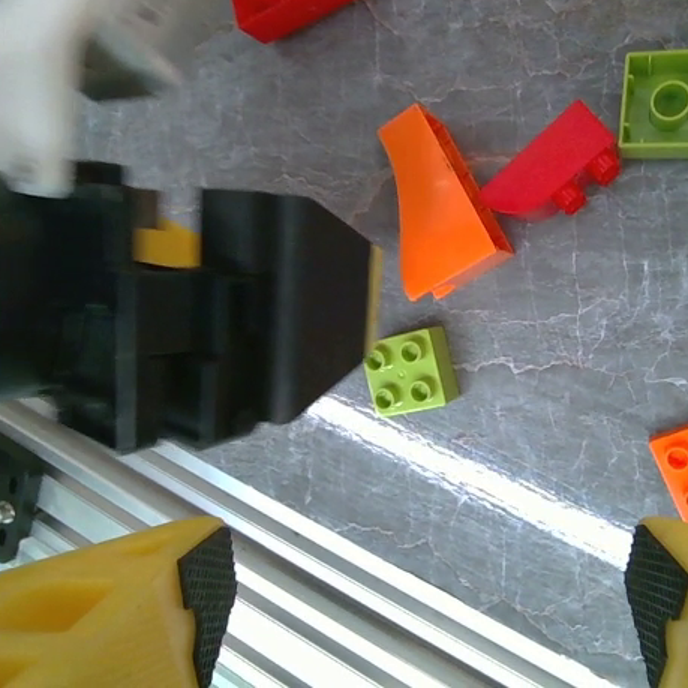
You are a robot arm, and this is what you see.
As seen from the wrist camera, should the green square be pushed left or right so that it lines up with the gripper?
left

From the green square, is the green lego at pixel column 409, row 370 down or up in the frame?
down

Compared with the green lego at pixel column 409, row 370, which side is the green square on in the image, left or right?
right

